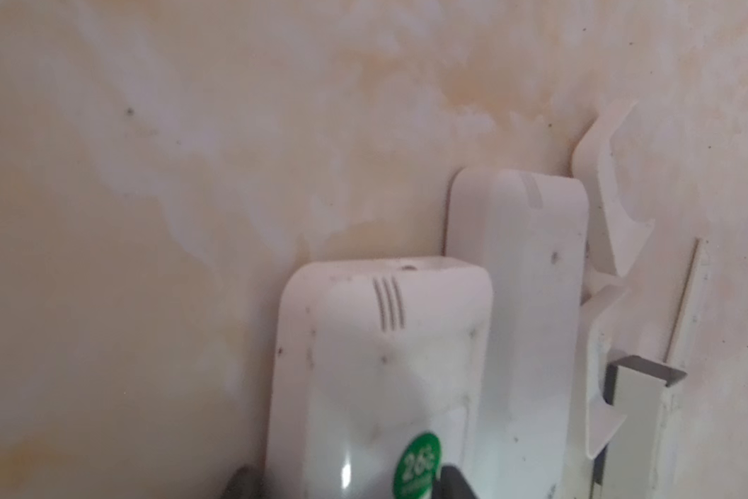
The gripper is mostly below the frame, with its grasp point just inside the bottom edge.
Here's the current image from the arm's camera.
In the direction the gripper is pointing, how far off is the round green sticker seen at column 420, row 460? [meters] about 0.009 meters
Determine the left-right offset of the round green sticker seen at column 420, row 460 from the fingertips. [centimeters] right 1.7 centimeters
